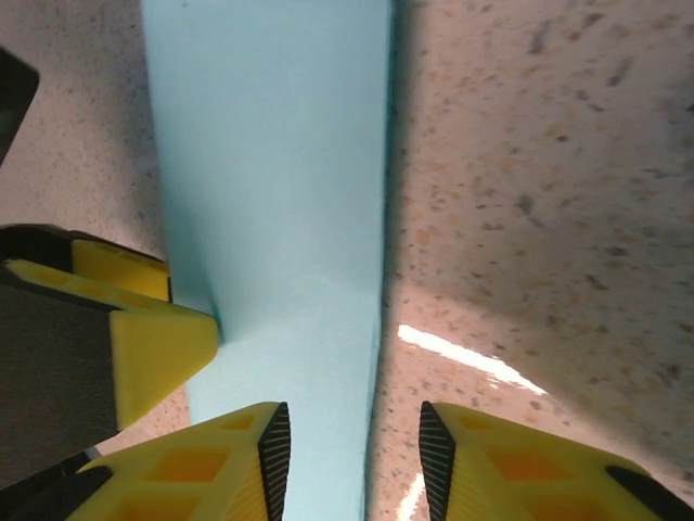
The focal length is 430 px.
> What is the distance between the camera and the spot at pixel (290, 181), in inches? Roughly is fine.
5 inches
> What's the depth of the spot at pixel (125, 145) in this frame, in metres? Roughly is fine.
0.21 metres
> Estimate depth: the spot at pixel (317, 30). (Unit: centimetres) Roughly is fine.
11 centimetres
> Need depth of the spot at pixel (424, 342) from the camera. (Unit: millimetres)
117 millimetres
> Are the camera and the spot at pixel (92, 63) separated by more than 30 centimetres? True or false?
false
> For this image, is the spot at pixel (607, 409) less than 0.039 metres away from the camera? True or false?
false
